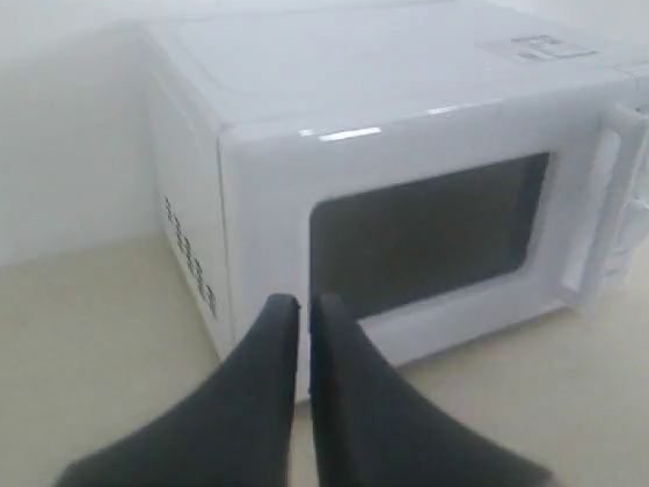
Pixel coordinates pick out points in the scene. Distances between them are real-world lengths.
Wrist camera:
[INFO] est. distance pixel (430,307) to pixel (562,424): 0.138 metres
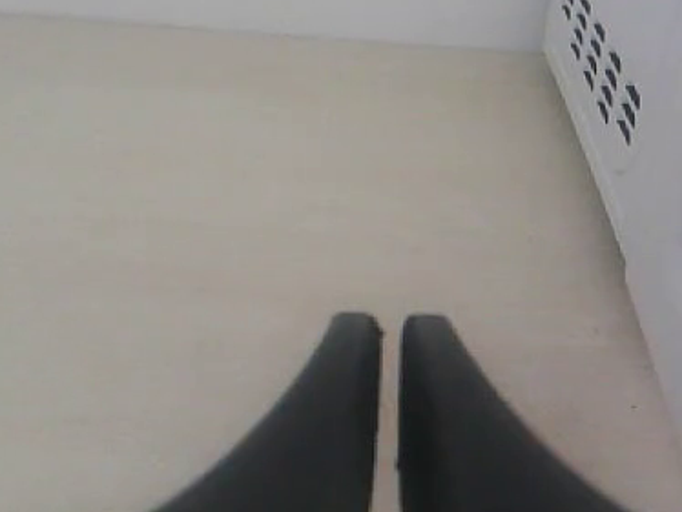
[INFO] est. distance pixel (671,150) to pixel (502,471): 0.331 metres
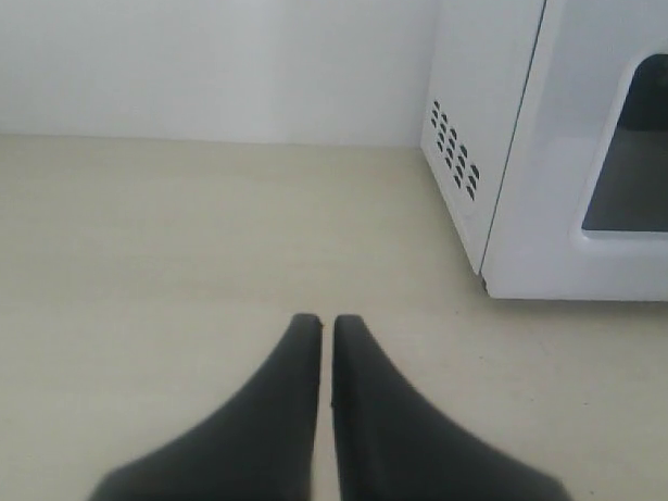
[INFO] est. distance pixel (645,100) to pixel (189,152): 0.475 metres
